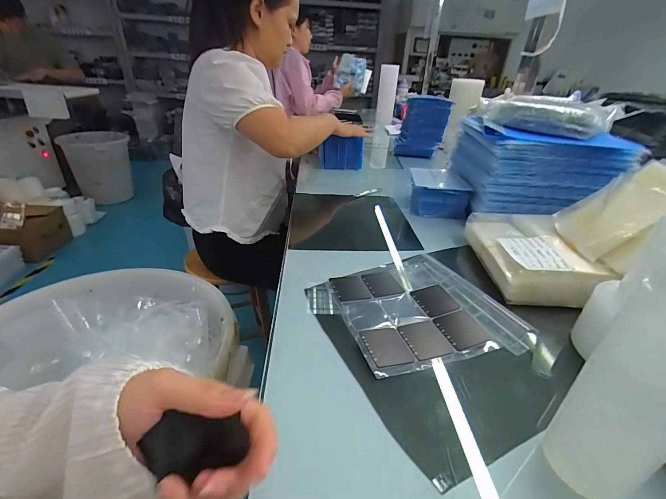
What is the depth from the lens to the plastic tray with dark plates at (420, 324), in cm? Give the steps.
Edges: (364, 358), (535, 329)
Physical size across the view ≈ 23.7 cm
Size in pixels = √((535 - 364)² + (358 - 329)²) = 173 px
Focal length ≈ 330 px
Depth = focal length · physical size / size in pixels = 330 · 23.7 / 173 = 45.2 cm
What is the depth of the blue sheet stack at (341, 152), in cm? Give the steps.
Edges: (319, 152), (363, 152)
Physical size across the view ≈ 13.0 cm
Size in pixels = 363 - 319 = 44 px
Depth = focal length · physical size / size in pixels = 330 · 13.0 / 44 = 97.5 cm
